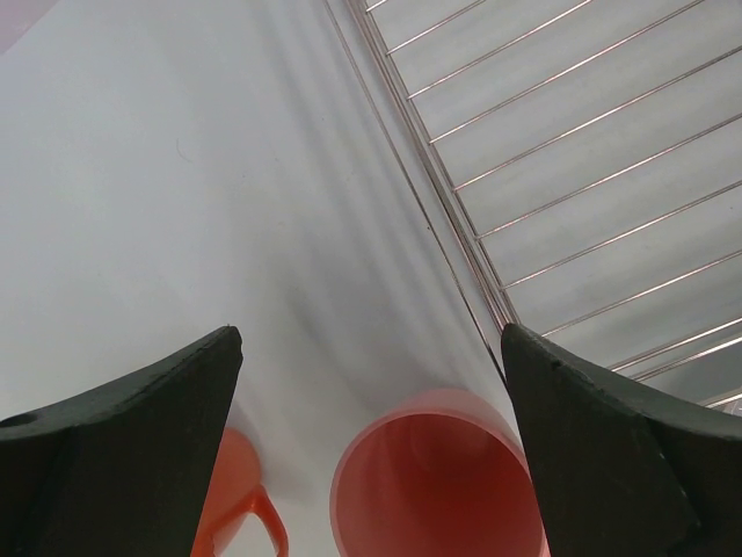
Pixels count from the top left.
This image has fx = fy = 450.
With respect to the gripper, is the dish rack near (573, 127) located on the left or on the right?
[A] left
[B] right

B

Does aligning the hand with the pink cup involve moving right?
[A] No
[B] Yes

B

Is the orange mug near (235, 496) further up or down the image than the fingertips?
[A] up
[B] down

B

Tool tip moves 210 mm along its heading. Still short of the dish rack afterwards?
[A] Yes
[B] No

B

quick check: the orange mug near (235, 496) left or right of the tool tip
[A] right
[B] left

B

